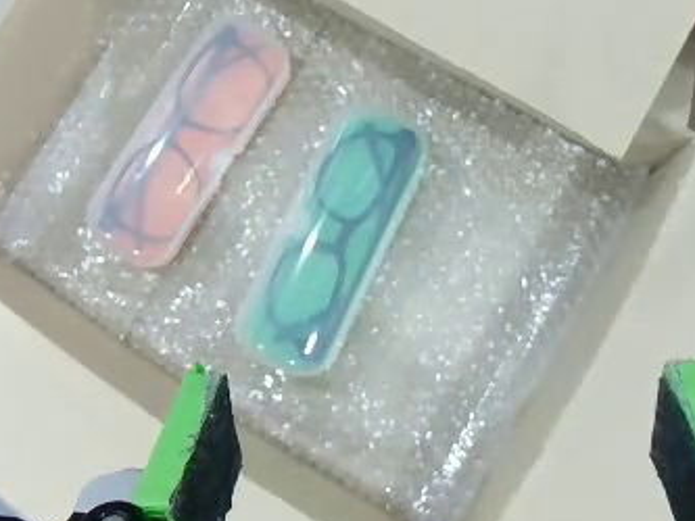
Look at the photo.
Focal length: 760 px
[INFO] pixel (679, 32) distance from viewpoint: 13.8 in.
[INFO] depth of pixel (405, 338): 17.4 in.
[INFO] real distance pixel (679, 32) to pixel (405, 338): 9.1 in.
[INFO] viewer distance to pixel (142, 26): 19.0 in.
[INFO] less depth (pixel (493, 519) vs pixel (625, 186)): Pixel (493, 519).
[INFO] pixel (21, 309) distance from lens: 16.5 in.
